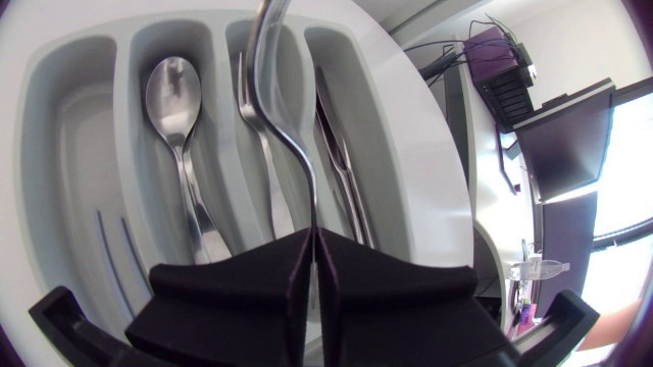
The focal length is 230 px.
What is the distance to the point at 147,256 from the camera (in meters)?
0.086

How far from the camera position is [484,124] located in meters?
0.601

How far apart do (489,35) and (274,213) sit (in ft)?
3.061

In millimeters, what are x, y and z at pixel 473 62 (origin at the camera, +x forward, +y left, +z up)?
(619, -558, 388)

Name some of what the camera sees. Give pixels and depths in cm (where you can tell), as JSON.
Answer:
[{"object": "spoon", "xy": [174, 92], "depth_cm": 12.9}, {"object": "fork", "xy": [251, 113]}]

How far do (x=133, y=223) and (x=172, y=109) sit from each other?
0.081 metres

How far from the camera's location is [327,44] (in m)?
0.192

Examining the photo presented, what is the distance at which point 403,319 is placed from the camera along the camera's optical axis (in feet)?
0.124

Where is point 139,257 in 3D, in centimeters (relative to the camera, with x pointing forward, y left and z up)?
(11.7, 12.3, -5.9)

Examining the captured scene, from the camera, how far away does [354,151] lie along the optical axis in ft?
0.708

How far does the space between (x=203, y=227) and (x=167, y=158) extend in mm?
55

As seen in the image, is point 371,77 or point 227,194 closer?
point 227,194

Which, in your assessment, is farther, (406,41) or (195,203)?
(406,41)

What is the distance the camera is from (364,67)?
19.5 centimetres

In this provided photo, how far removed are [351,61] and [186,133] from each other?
154 mm

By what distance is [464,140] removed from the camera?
22.06 inches

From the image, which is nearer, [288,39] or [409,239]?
[288,39]

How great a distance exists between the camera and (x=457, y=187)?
1.237 feet
